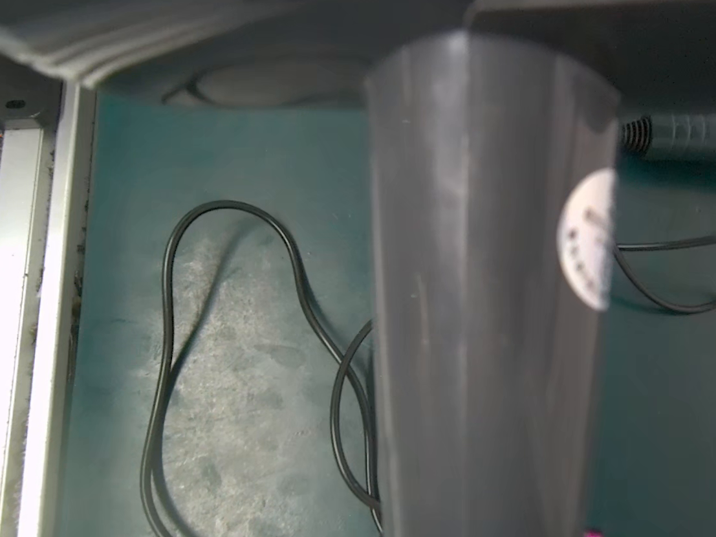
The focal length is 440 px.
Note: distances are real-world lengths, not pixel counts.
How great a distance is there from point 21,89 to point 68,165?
0.05m

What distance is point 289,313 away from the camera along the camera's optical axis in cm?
30.6

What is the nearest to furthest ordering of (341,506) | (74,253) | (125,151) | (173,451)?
(341,506) < (173,451) < (74,253) < (125,151)

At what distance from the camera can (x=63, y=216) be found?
0.34m

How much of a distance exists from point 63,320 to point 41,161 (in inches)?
4.17

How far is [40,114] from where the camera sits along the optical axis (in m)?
0.36

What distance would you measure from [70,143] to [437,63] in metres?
0.37

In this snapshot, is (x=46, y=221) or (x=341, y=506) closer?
(x=341, y=506)

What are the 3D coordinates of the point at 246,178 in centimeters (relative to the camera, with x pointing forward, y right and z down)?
(34.4, -7.2, -5.8)

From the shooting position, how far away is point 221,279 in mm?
319

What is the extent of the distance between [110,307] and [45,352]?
0.125ft

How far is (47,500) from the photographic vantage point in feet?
0.94

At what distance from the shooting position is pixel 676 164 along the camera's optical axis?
1.019 feet

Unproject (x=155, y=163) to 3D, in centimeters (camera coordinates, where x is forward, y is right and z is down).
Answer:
(35.5, -13.1, -6.6)

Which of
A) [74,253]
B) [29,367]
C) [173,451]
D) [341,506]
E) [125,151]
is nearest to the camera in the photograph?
[341,506]

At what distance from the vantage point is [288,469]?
273 millimetres

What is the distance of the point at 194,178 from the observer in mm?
348

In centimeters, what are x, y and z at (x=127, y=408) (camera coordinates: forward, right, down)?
(29.8, -12.9, 7.8)

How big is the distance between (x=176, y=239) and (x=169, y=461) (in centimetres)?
12.0

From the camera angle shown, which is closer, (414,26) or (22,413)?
(414,26)

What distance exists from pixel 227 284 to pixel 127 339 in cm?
6.3

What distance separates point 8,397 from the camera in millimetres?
306

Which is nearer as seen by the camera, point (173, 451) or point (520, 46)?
point (520, 46)
